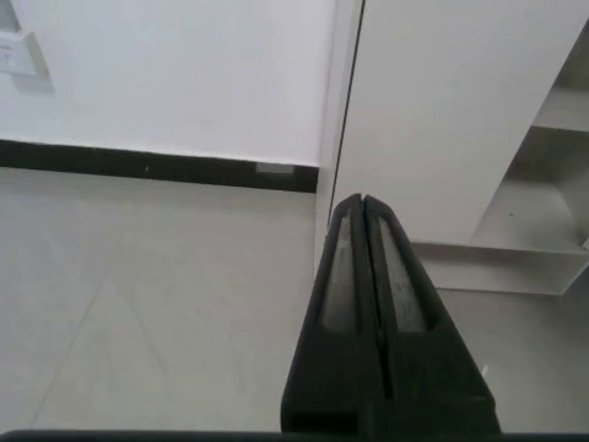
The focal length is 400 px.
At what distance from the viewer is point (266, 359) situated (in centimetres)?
55.7

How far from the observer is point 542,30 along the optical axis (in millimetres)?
364

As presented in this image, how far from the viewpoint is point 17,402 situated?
504mm

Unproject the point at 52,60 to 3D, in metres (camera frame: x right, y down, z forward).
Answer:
(-0.376, -0.250, 0.656)

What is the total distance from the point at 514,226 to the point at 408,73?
34.2 cm

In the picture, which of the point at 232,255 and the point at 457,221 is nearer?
the point at 457,221

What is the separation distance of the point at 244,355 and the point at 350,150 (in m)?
0.315

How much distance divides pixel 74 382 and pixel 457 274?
1.924 feet

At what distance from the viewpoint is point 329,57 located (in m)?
0.625

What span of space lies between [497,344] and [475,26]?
18.31 inches

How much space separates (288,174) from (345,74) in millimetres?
379

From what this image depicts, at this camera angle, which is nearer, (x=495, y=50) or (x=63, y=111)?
(x=495, y=50)

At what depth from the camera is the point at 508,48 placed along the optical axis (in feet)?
1.241

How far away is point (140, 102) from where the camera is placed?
69.6 centimetres

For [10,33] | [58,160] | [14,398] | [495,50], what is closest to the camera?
[495,50]

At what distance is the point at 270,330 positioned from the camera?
0.589 meters

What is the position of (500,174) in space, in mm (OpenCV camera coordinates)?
(258, -58, 481)

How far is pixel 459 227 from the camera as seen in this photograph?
548mm

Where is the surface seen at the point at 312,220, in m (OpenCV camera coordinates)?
(0.034, -0.001, 0.751)

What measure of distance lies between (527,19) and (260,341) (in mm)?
500

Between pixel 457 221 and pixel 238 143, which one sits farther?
pixel 238 143

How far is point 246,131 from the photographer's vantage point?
724 mm

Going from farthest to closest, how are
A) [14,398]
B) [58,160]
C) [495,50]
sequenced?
[58,160], [14,398], [495,50]
